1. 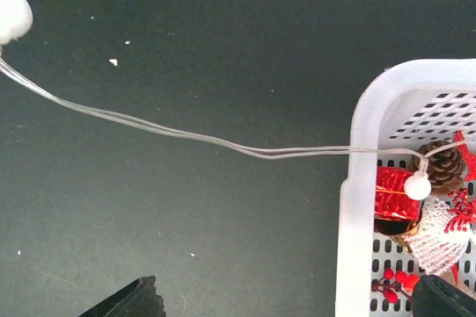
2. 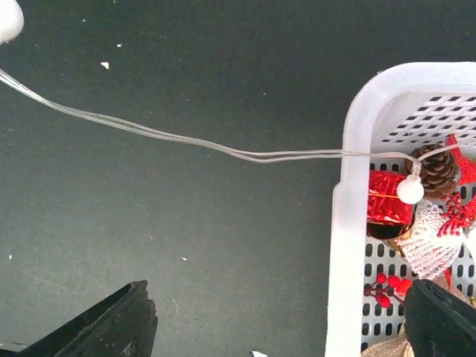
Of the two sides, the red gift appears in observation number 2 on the right.
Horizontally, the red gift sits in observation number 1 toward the right.
